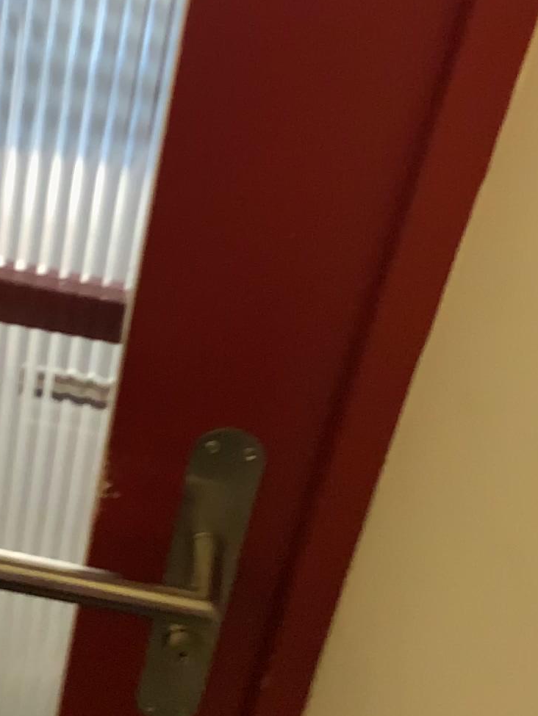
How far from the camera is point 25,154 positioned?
4.76 ft

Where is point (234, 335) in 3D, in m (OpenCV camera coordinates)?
(-0.02, -0.01, 0.59)

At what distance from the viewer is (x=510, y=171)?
0.48 meters

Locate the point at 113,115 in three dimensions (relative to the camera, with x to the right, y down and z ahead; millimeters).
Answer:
(-174, -271, 1293)

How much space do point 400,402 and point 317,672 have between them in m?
0.18

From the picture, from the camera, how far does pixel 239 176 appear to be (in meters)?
0.54

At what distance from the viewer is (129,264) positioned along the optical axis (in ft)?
4.17

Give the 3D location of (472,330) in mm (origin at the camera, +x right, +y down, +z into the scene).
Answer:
(84, -11, 491)

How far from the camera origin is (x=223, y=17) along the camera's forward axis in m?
0.50

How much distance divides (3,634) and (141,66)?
101cm

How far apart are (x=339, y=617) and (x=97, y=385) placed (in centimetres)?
144

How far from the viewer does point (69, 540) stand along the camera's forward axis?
6.86 ft

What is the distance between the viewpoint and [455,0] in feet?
1.61

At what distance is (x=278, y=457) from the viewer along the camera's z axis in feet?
2.06

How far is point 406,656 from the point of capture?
51 centimetres
